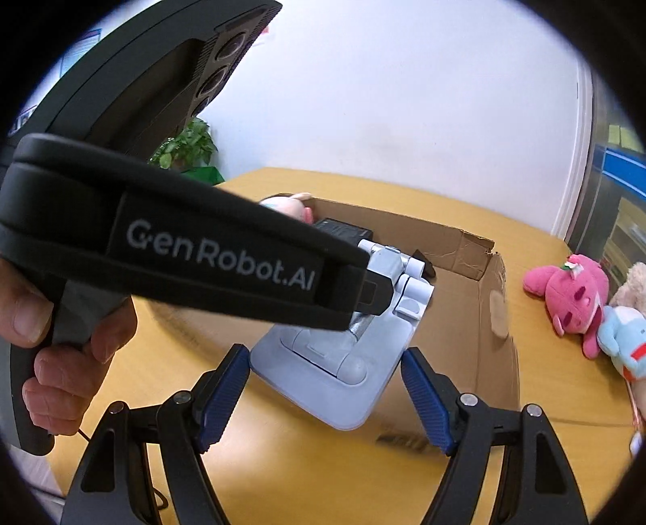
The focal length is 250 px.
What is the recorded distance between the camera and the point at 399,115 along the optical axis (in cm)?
73.2

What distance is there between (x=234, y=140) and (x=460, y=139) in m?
1.051

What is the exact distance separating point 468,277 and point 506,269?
142 mm

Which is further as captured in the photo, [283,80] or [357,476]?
[283,80]

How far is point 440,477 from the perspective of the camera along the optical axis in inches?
6.44

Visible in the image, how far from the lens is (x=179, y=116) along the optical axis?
0.061m

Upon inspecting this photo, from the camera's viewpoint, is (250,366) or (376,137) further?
(376,137)

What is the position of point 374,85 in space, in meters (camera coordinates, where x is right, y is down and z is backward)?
(0.183, -0.716, -0.696)

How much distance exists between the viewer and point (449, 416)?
6.8 cm

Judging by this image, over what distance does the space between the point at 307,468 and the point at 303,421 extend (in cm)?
5.2

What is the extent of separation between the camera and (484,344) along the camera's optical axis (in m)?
0.270

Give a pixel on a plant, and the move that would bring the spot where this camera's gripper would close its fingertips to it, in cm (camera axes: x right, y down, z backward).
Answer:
(189, 145), offset (-67.8, -70.4, -84.6)

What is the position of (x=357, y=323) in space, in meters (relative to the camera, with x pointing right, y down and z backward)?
(0.016, 0.022, -0.120)

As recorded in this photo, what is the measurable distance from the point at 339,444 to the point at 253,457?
86 mm

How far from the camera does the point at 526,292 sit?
38.2 centimetres

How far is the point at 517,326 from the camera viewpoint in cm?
31.6

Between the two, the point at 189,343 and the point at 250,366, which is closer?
the point at 250,366

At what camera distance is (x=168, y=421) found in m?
0.059
